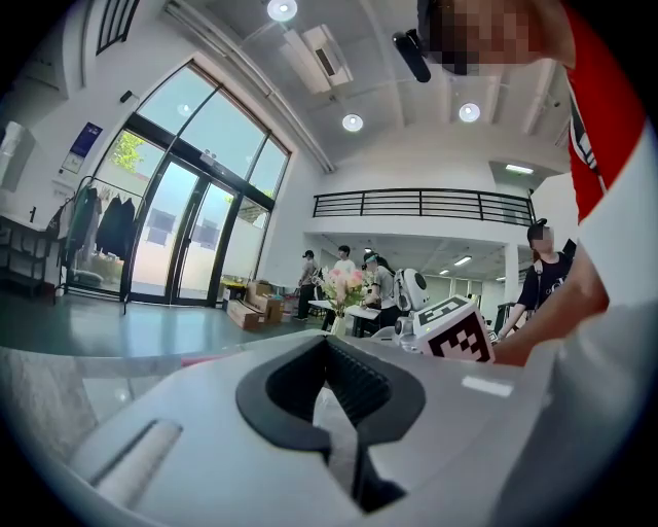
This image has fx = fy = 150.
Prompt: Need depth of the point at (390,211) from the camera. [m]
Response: roughly 3.77 m

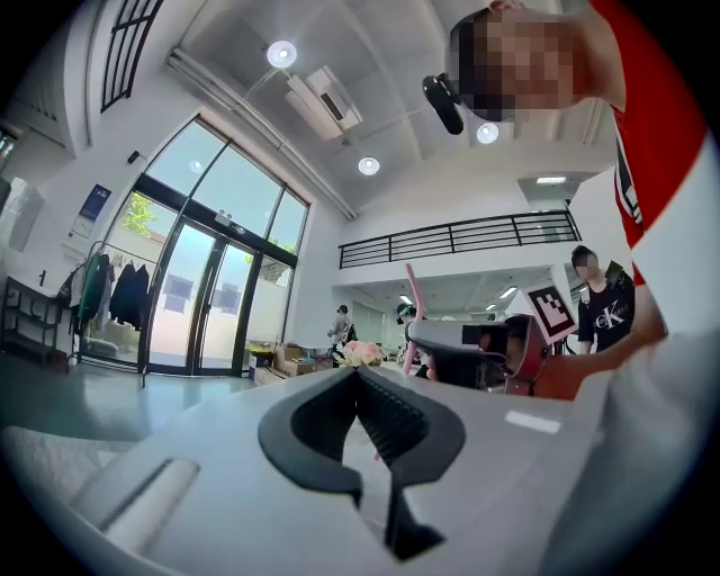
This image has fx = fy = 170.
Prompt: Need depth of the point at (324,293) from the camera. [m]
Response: roughly 4.45 m

